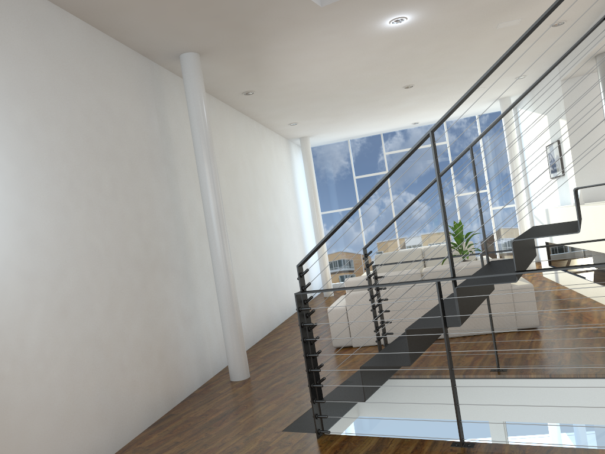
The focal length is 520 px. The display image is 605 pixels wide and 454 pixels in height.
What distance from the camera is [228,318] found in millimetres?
3801

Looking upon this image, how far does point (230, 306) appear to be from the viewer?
3.80 metres

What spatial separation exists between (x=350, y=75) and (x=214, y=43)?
1696mm

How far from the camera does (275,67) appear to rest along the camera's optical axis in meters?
4.40

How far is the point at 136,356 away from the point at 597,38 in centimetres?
448

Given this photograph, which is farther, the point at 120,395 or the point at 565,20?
the point at 565,20

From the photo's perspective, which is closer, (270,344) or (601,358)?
(601,358)

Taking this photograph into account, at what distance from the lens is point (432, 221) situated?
8.47m

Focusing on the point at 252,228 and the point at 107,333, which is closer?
the point at 107,333

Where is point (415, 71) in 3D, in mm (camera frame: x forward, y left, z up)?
(5204, -1124, 1677)

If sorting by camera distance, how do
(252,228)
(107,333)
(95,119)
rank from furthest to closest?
(252,228) > (95,119) > (107,333)

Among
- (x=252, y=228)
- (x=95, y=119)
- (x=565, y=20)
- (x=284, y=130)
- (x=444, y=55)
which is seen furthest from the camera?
(x=284, y=130)

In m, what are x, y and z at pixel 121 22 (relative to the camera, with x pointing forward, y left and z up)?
(3.14, 1.08, 1.31)

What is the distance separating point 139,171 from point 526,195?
6.50m

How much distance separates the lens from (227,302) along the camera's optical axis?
380 centimetres

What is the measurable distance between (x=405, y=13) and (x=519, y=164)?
417 cm

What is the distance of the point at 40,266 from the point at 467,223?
279 inches

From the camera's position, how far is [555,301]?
487 centimetres

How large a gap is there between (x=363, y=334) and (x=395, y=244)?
14.8ft

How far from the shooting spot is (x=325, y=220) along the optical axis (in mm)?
8828

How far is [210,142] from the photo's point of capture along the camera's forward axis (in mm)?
3817

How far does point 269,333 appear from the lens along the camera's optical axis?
5.52 metres

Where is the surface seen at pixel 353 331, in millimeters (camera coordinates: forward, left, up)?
(4269, -412, -738)
